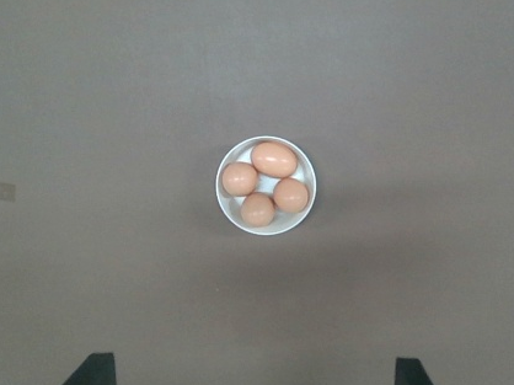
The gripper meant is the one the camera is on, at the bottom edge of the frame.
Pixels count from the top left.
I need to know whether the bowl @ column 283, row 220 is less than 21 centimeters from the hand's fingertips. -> no
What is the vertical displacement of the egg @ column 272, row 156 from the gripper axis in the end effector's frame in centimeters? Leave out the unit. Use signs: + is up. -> +5.8
